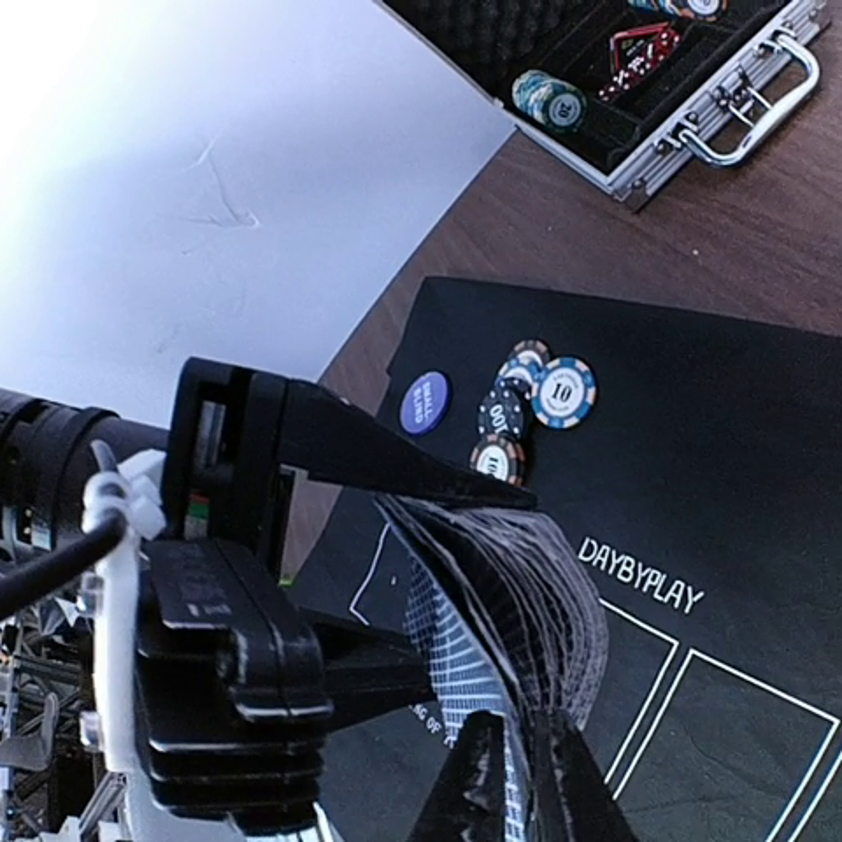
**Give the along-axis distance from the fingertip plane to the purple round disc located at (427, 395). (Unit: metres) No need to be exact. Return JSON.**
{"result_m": 0.33}

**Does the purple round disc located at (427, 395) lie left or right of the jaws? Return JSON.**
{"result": "left"}

